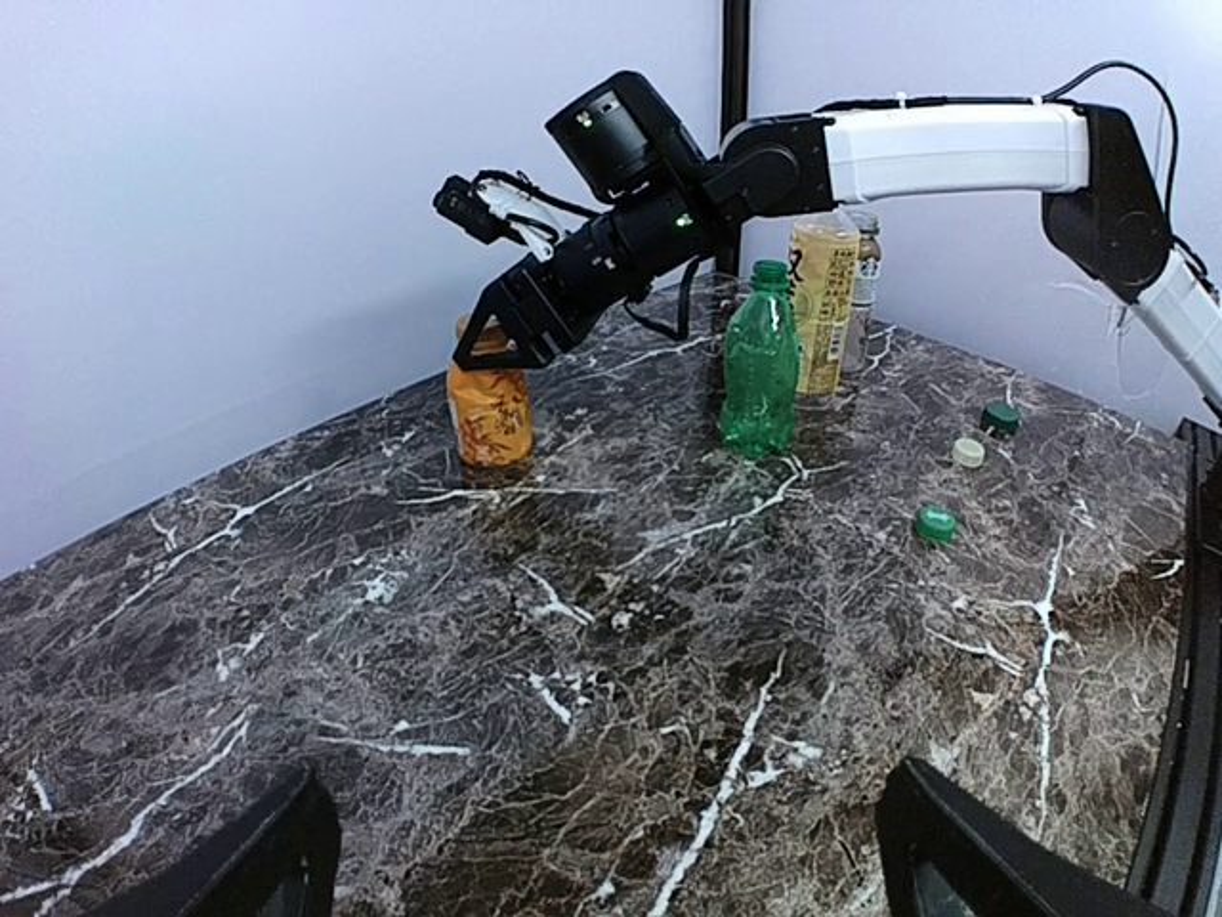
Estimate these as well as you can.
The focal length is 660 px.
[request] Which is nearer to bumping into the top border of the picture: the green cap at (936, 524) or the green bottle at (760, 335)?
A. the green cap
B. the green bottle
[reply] B
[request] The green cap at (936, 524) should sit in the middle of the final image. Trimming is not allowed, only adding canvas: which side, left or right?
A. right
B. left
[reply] A
